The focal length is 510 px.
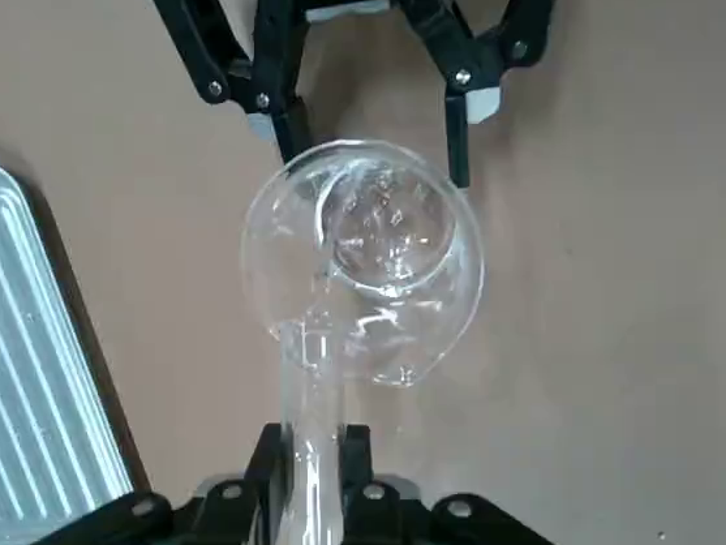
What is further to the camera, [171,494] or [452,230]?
[171,494]

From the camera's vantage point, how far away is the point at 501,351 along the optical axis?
0.257 meters

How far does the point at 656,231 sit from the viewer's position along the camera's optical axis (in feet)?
0.766

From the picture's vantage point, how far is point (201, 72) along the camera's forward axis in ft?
0.608

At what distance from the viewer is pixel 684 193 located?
0.228 metres

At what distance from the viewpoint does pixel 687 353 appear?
0.803 ft

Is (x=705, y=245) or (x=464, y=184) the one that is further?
(x=705, y=245)

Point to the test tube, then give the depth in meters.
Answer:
(314, 450), 0.144 meters

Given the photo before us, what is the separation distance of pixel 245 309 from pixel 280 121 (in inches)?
4.46

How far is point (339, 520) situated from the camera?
14.3 cm

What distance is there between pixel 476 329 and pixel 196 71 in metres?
0.172

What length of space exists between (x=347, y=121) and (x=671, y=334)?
0.604 feet

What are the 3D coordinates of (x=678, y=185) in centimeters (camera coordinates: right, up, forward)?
(13.9, 3.8, 22.8)

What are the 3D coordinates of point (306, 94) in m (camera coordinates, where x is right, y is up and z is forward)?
(-0.026, 0.084, 0.239)

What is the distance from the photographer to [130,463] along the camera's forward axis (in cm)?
30.7

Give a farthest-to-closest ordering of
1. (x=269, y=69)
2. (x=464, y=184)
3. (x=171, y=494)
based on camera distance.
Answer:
(x=171, y=494) > (x=464, y=184) > (x=269, y=69)

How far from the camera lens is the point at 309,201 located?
178 millimetres

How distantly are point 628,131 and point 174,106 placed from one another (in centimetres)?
21.2
